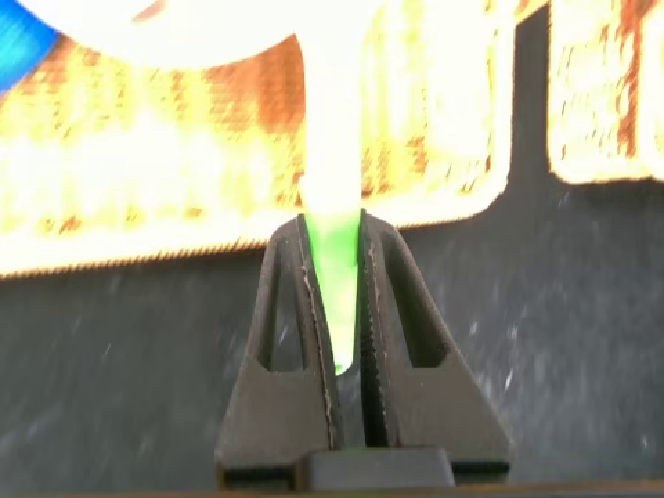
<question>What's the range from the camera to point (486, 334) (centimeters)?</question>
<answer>Approximately 32.5 cm</answer>
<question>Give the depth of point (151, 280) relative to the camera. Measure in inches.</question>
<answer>Approximately 9.5 in</answer>
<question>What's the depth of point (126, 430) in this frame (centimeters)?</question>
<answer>Approximately 24.5 cm</answer>
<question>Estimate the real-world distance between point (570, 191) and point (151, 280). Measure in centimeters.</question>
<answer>Approximately 29.5 cm</answer>
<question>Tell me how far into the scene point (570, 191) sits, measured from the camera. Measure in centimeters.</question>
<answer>Approximately 33.8 cm</answer>
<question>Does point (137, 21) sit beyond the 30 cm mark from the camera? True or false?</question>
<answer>False</answer>
